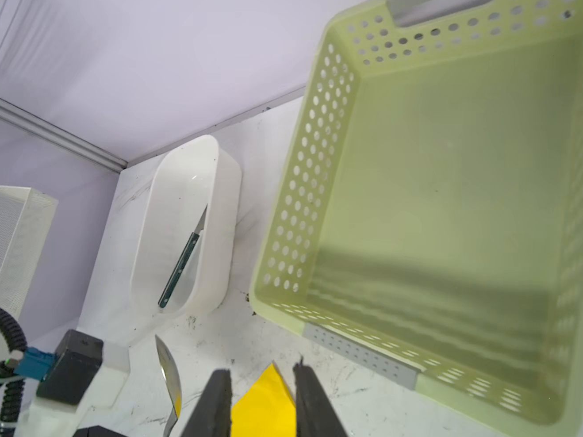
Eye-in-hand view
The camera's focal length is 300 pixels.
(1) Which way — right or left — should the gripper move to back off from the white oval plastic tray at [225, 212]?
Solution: right
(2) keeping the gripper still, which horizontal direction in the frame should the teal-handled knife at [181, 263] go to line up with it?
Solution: right
